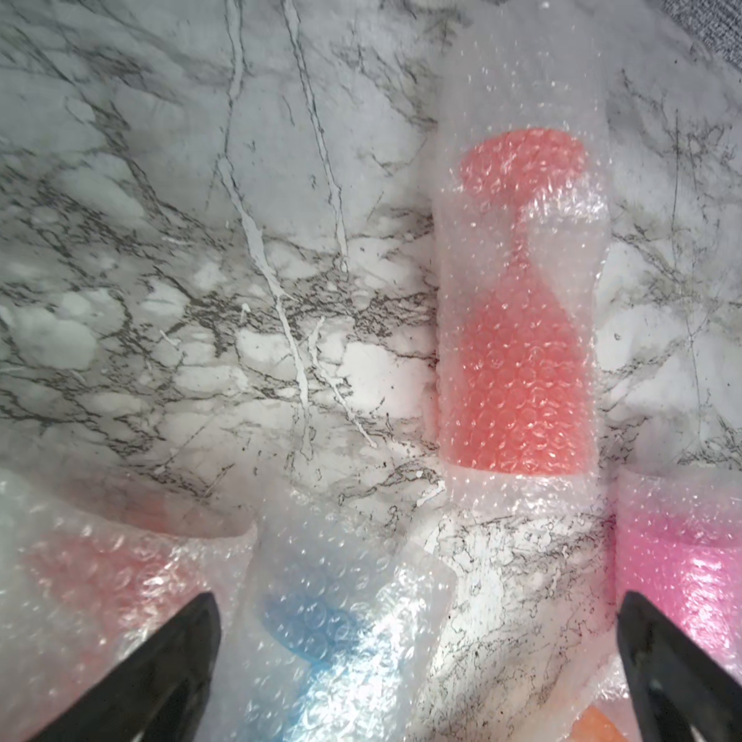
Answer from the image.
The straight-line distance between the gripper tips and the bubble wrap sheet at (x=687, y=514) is 0.262 m.
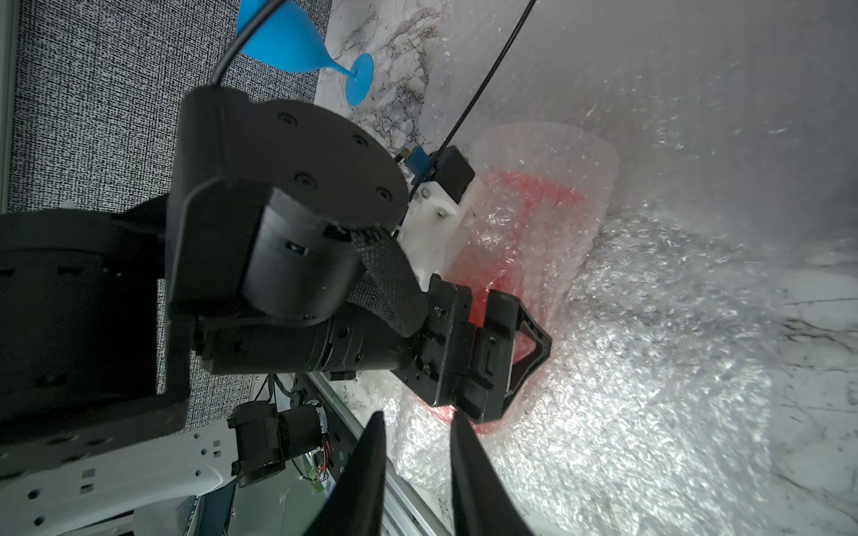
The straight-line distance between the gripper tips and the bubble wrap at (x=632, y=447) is 0.200 m.
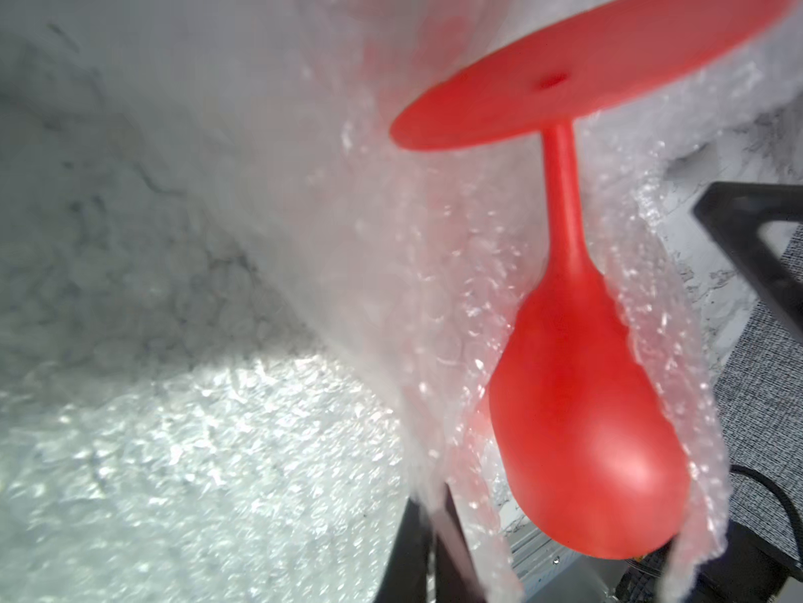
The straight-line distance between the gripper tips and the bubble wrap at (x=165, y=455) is 0.079 m.
